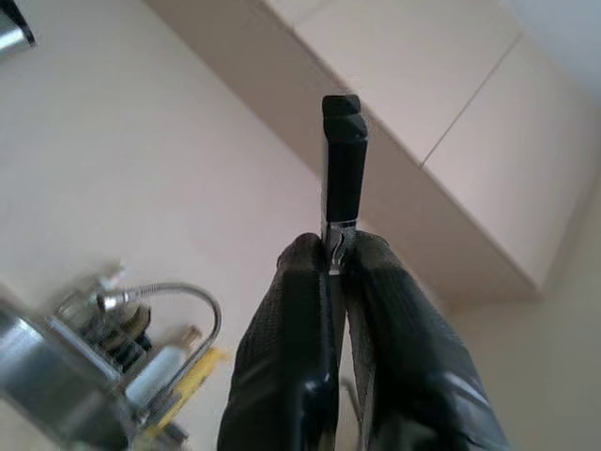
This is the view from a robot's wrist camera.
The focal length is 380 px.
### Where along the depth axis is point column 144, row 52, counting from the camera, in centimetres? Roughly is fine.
100 centimetres or so.

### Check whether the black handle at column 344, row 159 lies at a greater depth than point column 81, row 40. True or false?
False.

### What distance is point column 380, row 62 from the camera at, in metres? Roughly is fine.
The depth is 0.87 metres.

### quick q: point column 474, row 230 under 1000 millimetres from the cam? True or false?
True.

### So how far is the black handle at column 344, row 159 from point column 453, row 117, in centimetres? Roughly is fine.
It comes to 94 centimetres.

